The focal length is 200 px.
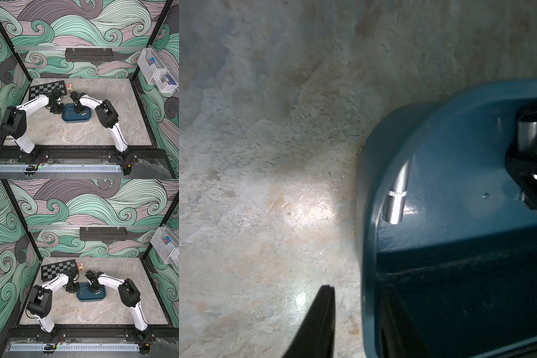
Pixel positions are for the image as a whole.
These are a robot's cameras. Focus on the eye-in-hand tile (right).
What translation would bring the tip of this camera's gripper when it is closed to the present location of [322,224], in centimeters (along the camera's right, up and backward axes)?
(-2.6, 2.0, -5.3)

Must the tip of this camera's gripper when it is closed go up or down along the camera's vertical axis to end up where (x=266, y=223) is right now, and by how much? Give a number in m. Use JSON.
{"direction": "up", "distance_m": 0.023}

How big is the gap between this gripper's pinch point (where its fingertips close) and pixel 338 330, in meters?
0.134

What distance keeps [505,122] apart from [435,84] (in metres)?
0.062

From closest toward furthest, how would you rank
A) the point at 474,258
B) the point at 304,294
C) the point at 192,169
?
the point at 192,169
the point at 304,294
the point at 474,258

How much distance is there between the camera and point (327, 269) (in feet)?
0.540

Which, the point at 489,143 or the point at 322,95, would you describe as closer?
the point at 322,95

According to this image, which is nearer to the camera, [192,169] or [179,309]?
[192,169]

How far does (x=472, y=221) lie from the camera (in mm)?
176

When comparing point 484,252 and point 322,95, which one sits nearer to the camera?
point 322,95

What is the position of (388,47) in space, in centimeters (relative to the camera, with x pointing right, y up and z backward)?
(1.7, 7.0, -11.6)

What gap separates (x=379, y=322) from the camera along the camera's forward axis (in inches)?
3.92

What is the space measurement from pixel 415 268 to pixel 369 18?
0.580 ft

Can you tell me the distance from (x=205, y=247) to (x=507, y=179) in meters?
0.233

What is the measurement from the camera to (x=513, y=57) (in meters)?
0.135

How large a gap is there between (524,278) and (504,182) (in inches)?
3.40

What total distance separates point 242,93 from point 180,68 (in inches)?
1.11

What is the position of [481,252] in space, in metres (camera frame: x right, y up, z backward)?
(0.118, -0.067, -0.192)

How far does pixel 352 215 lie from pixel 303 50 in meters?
0.103

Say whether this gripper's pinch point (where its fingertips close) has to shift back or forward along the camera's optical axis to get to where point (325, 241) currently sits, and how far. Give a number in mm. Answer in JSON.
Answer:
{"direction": "forward", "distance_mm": 60}

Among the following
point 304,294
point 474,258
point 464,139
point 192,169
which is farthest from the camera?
point 474,258

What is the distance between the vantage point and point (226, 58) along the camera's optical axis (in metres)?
0.102

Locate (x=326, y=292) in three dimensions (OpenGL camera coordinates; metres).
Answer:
(-0.014, -0.047, -0.088)

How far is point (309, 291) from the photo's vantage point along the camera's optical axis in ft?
0.554

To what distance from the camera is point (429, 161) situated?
0.144m

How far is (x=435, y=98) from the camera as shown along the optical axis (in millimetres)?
133

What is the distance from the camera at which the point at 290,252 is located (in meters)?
0.151
